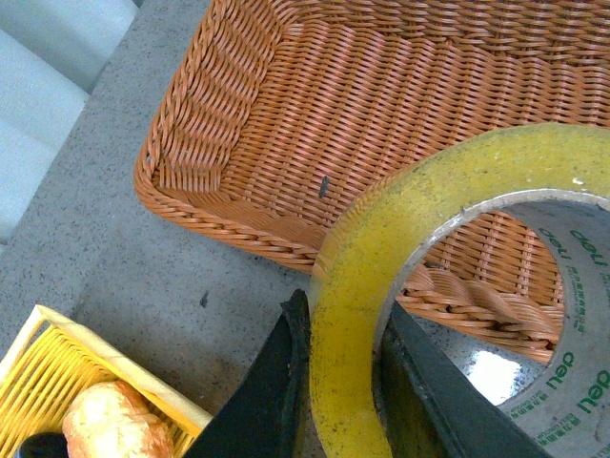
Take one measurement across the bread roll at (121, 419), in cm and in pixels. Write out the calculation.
Physical size ≈ 5.9 cm
Opposite edges: (65, 419), (159, 419)
Size in the image = 159 − 65 = 94 px
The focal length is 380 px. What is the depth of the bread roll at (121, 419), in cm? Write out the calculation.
Distance from the camera = focal length × physical size / size in the image = 380 × 5.9 / 94 = 23.9 cm
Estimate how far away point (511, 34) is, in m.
0.27
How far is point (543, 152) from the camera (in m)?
0.08
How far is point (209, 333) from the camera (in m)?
0.28
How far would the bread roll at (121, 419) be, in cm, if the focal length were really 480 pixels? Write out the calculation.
Distance from the camera = focal length × physical size / size in the image = 480 × 5.9 / 94 = 30.1 cm
